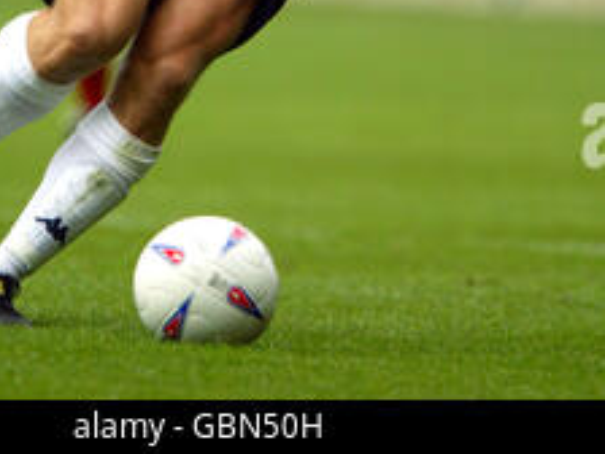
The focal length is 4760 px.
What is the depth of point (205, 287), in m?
10.80
